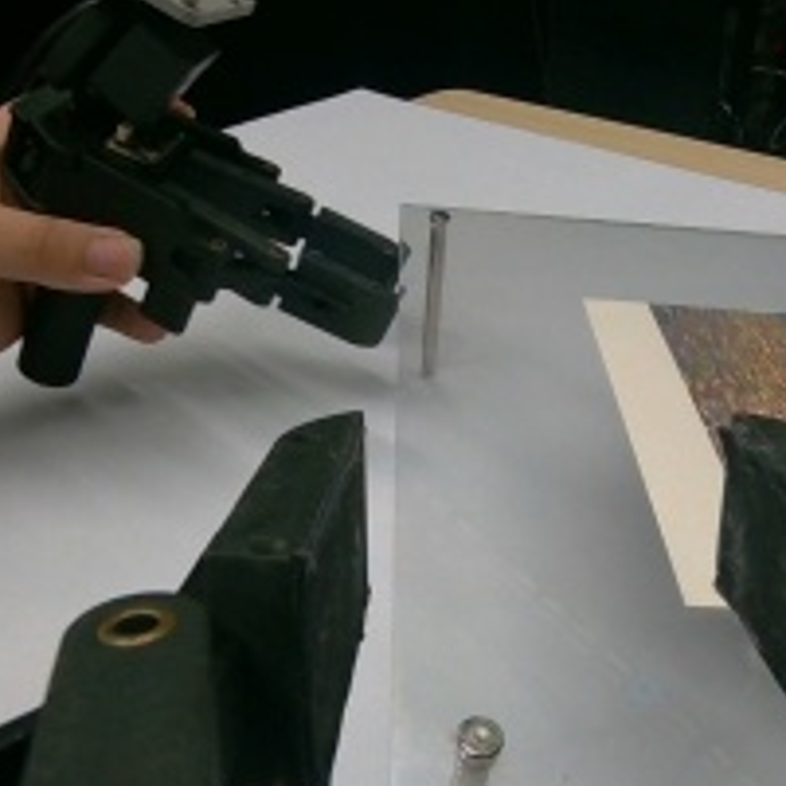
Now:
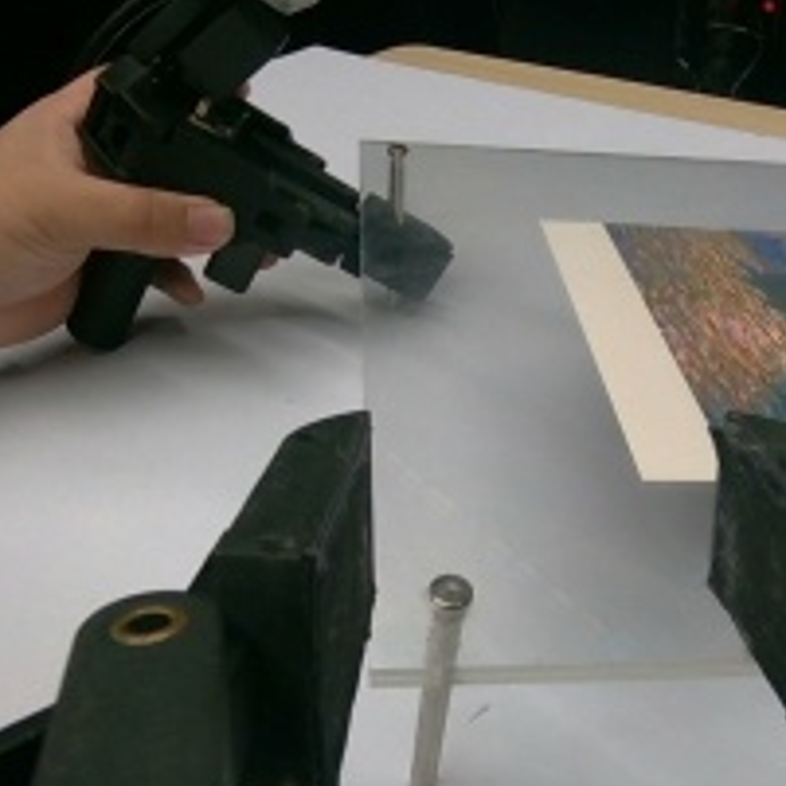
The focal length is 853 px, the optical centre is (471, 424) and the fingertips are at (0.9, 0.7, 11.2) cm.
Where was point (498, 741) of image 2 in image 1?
out of view
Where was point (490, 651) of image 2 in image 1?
out of view
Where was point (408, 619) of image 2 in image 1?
[433, 767]
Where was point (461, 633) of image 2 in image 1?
out of view
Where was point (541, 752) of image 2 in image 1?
out of view
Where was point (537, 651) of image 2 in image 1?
out of view
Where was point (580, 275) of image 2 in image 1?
[624, 363]
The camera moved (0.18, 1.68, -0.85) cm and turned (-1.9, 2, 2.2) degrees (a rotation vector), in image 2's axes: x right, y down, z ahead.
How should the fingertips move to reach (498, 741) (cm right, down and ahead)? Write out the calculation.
In image 1: out of view, so can't triangulate
Estimated depth: about 20.2 cm
Right of the camera = (x - centre x) * depth / focal length = (498 - 471) * 20.2 / 853 = 0.6 cm
Down from the camera = (y - centre y) * depth / focal length = (741 - 424) * 20.2 / 853 = 7.5 cm
From the fingertips = (right, down, depth) - fingertips = (0.6, 7.5, 20.2) - (0.9, 0.7, 11.2) = (-0.3, 6.8, 9.0) cm
Would the fingertips close on that exact spot? no
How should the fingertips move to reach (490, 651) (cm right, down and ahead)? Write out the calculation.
In image 1: out of view, so can't triangulate
Estimated depth: about 13.9 cm
Right of the camera = (x - centre x) * depth / focal length = (490 - 471) * 13.9 / 853 = 0.3 cm
Down from the camera = (y - centre y) * depth / focal length = (651 - 424) * 13.9 / 853 = 3.7 cm
From the fingertips = (right, down, depth) - fingertips = (0.3, 3.7, 13.9) - (0.9, 0.7, 11.2) = (-0.6, 3.0, 2.7) cm
Would the fingertips close on that exact spot? no
